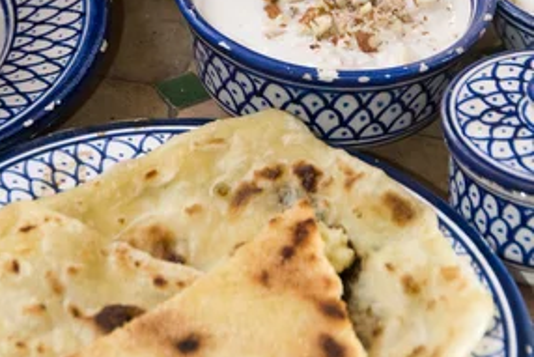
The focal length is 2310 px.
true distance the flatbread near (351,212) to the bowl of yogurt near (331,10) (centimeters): 11.9
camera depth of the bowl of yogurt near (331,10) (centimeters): 82.9
